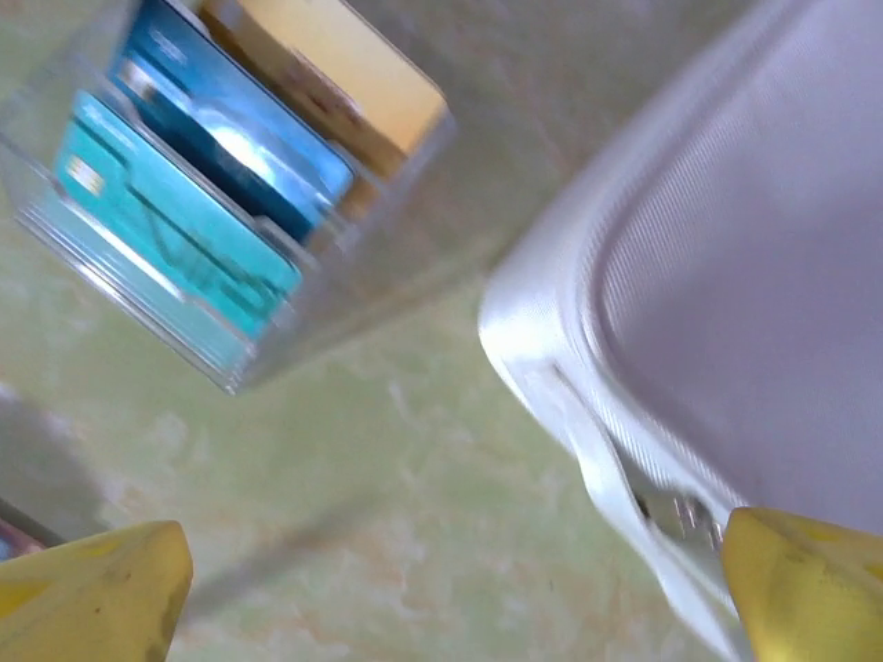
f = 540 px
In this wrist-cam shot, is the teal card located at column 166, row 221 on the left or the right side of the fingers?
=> left
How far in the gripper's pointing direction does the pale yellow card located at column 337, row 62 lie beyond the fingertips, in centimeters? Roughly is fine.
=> ~13 centimeters
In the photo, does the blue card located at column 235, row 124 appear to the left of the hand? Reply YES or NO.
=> YES
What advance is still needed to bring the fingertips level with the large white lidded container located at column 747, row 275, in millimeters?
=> ~90 millimeters
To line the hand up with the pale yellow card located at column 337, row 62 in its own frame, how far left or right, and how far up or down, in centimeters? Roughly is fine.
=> left: 4 centimeters and up: 8 centimeters
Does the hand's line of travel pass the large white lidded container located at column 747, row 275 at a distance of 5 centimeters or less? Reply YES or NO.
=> NO
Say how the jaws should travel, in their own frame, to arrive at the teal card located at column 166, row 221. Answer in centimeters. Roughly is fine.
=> left: 10 centimeters, up: 3 centimeters and forward: 11 centimeters
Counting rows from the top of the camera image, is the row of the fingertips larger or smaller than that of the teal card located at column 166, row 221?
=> larger
